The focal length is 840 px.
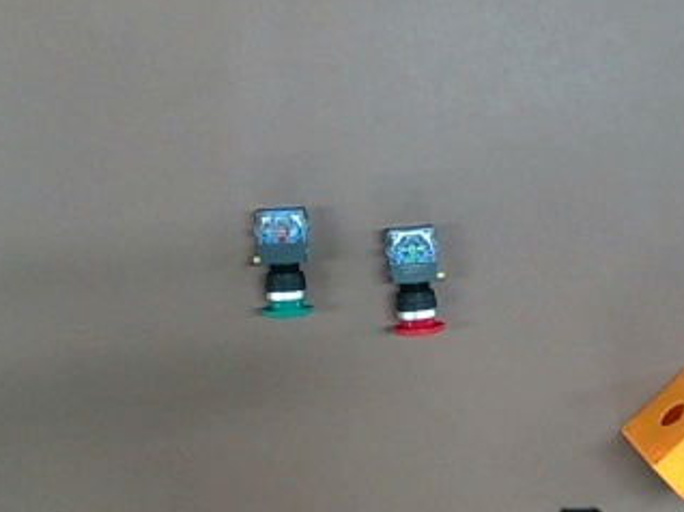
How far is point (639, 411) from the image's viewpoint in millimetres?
620

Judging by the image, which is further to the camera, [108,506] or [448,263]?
[108,506]

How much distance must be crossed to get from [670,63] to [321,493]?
409 mm

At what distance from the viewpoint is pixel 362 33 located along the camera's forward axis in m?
0.586

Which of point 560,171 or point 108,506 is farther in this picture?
point 108,506

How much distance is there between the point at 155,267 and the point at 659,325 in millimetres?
374

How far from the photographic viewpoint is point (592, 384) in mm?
619

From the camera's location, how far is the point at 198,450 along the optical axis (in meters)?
0.639

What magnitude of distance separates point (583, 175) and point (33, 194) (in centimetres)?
40.1

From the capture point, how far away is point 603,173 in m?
0.595

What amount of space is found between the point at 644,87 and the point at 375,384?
29.2cm

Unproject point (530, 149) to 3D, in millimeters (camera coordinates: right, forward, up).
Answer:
(136, 594, 77)

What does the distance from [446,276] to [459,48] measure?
0.165 meters

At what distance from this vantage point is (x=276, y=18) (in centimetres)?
58.7

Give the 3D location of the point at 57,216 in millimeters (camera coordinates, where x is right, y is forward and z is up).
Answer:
(-208, 616, 30)

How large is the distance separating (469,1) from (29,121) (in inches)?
12.94

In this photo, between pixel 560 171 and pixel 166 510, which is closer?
pixel 560 171

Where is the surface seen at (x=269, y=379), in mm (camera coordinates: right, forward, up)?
(-53, 628, -92)

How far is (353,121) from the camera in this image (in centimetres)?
59.7

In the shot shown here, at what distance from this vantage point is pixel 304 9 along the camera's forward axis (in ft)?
1.920

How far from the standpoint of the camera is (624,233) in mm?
601
